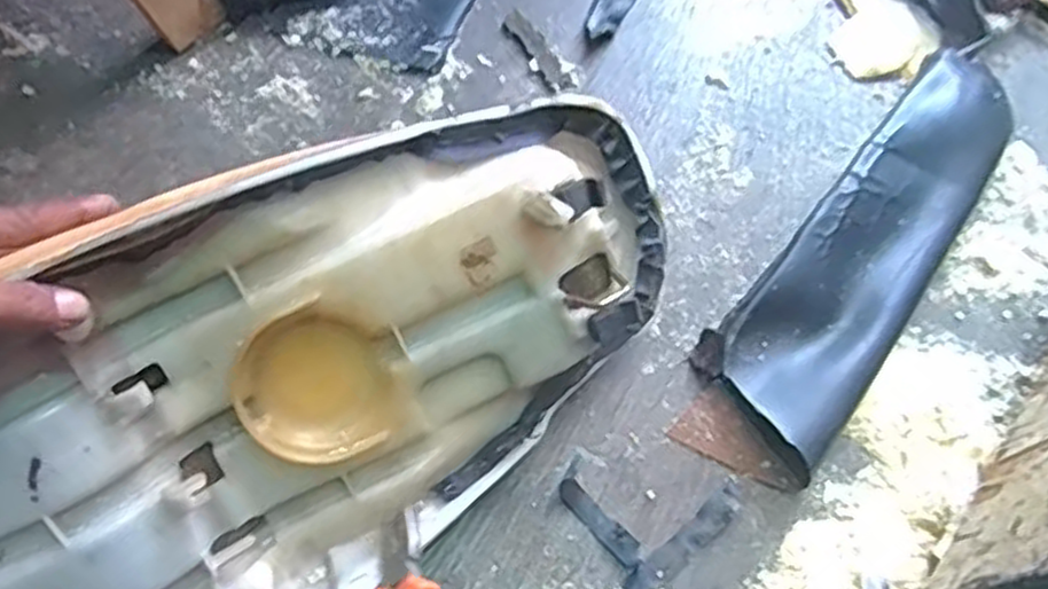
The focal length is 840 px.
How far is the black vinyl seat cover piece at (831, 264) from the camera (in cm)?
63.3
